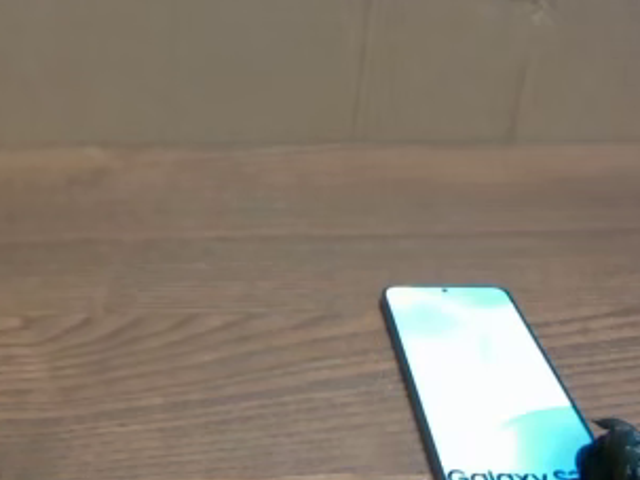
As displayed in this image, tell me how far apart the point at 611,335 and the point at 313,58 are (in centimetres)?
32.3

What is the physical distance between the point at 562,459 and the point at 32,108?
483mm

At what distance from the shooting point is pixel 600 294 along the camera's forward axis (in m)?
0.45

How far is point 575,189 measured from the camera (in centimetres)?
58.6

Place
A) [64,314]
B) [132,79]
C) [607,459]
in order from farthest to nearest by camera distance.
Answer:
[132,79]
[64,314]
[607,459]

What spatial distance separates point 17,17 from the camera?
53.1cm

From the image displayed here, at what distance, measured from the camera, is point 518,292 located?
448mm

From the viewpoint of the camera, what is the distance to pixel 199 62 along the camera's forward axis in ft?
1.90

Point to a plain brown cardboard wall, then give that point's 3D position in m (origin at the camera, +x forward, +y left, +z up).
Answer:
[60,5], at (0.534, 0.212, 0.192)

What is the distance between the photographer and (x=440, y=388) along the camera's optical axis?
353 mm

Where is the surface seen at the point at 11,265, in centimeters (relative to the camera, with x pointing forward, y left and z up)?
(42.2, 20.1, -1.7)

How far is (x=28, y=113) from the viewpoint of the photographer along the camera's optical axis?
57.1cm

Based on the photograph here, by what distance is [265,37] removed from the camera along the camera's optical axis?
58.0cm

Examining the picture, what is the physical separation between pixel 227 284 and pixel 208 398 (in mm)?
102

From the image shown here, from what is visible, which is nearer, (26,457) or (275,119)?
(26,457)

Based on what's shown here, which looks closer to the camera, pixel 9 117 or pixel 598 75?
pixel 9 117

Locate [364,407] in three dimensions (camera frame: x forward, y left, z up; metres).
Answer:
(0.347, -0.020, -0.082)

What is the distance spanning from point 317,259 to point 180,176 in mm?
158
